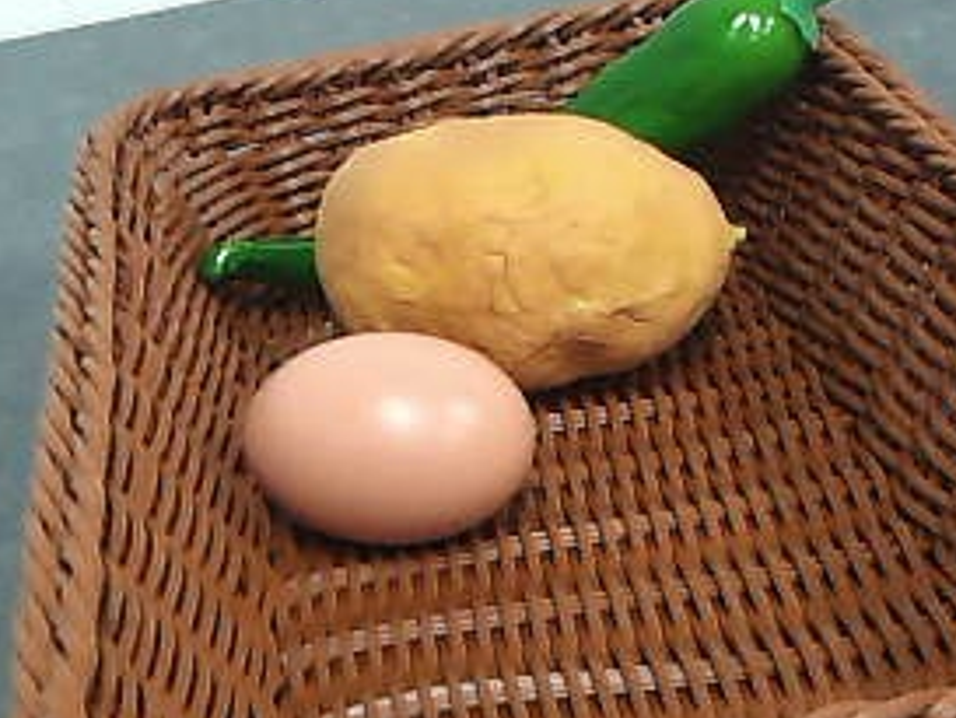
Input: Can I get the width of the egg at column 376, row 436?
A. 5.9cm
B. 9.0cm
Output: A
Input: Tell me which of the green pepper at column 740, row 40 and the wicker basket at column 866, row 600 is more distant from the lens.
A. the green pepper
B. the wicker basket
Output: A
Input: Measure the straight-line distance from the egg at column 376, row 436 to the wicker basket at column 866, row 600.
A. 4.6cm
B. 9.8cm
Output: B
